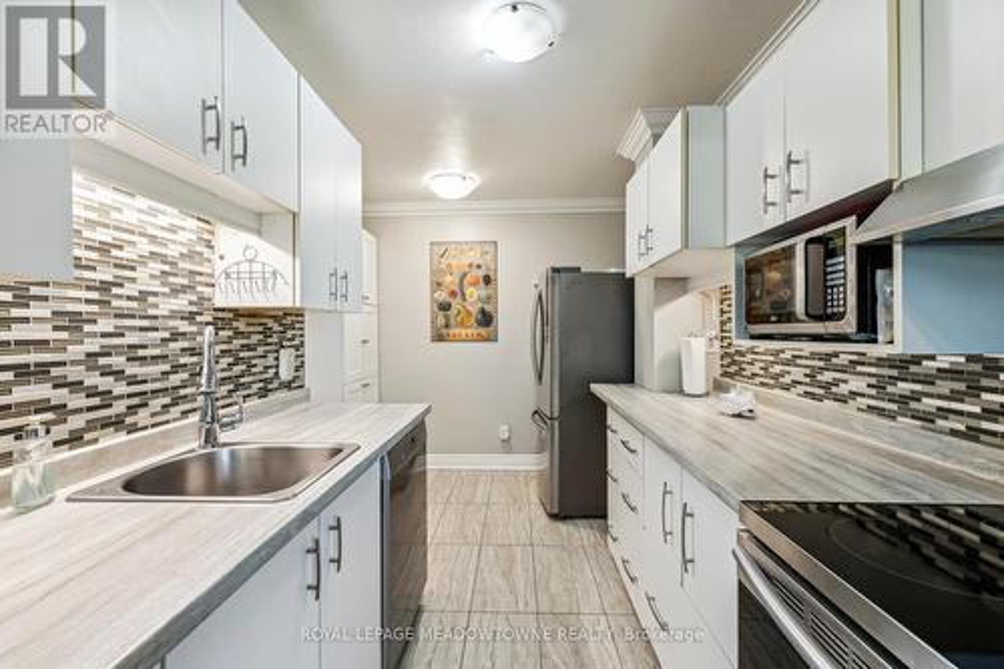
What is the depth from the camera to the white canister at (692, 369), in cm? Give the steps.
Edges: (693, 335), (694, 396)
Physical size across the line of sight ≈ 32.4 cm
Size in the image = sqrt((694 - 693)^2 + (396 - 335)^2) = 61 px
Focal length ≈ 510 px
Distance from the camera = focal length * physical size / size in the image = 510 * 32.4 / 61 = 270.9 cm
